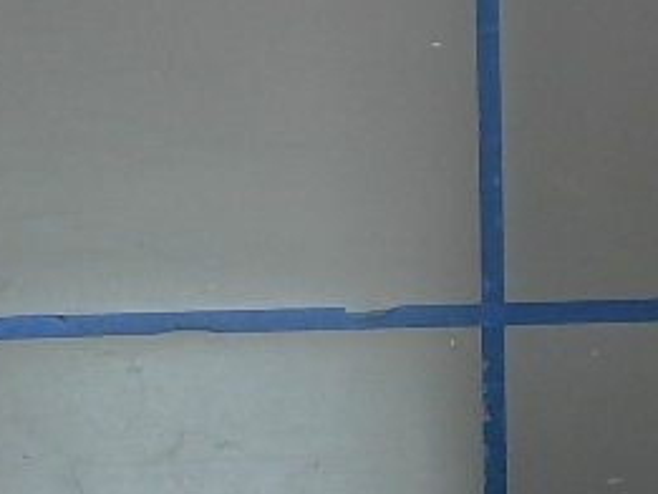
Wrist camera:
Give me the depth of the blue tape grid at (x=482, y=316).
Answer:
50.5cm
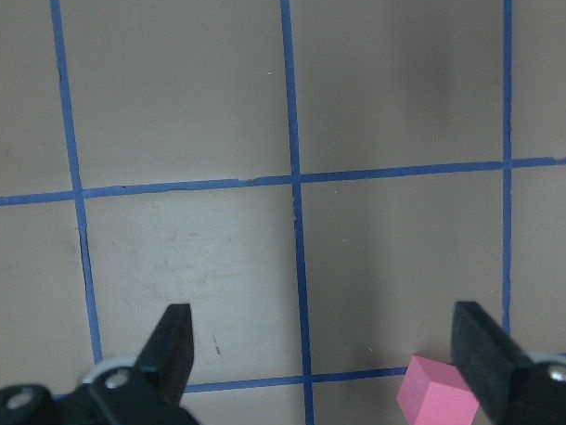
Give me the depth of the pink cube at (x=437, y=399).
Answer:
45.2cm
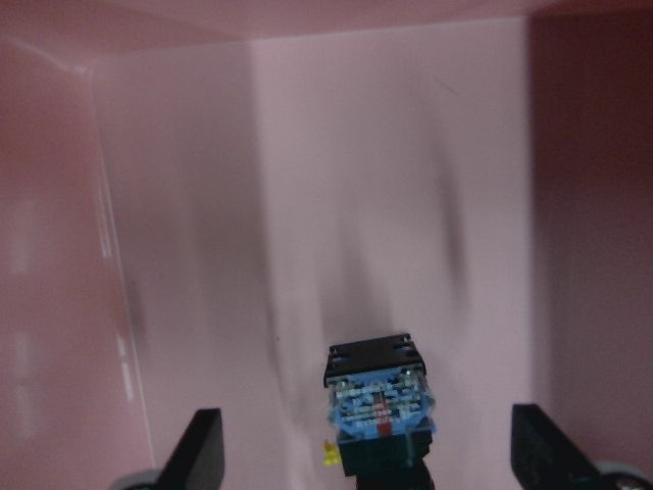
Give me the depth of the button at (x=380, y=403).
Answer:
16.0cm
